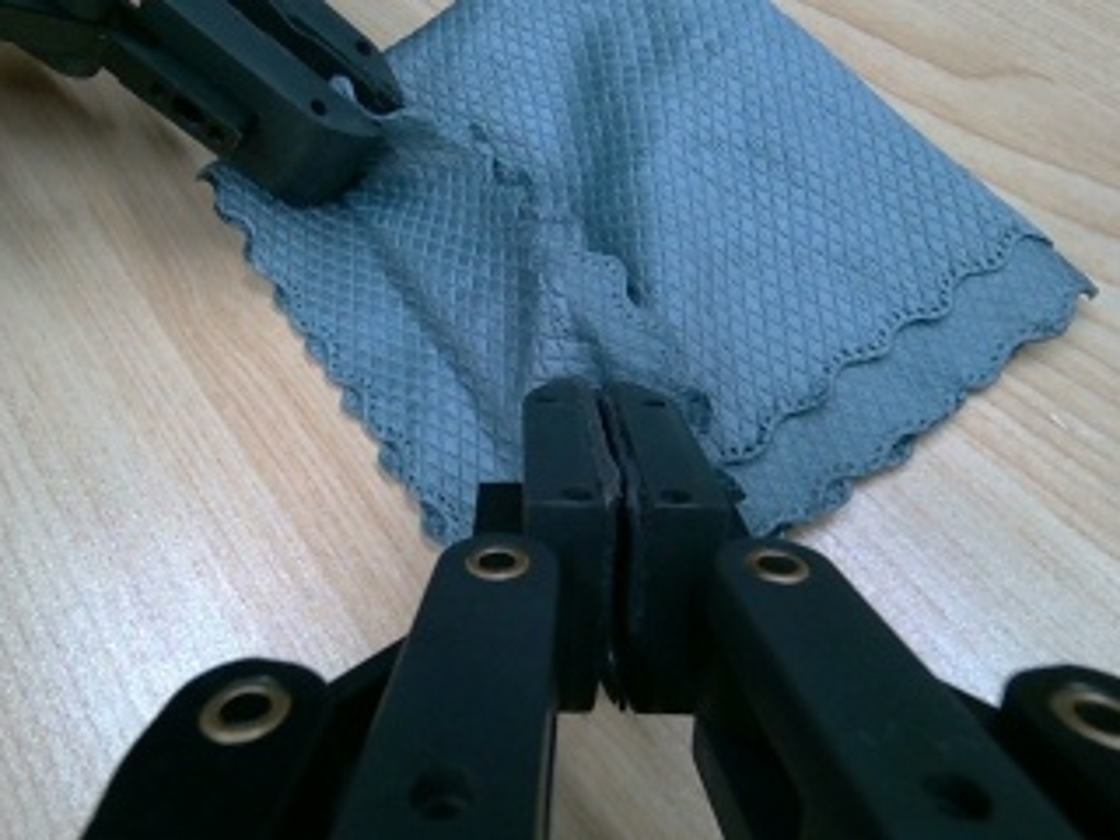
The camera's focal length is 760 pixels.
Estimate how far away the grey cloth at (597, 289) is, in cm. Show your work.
Physical size: about 10.5 cm
Edge pixels: (379, 440), (874, 98)
Apparent size = sqrt((874 - 379)^2 + (440 - 98)^2) = 602 px
Depth = focal length * physical size / apparent size = 760 * 10.5 / 602 = 13.3 cm
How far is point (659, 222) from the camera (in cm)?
12.3
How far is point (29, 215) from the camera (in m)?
0.155
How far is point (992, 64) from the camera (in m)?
0.163
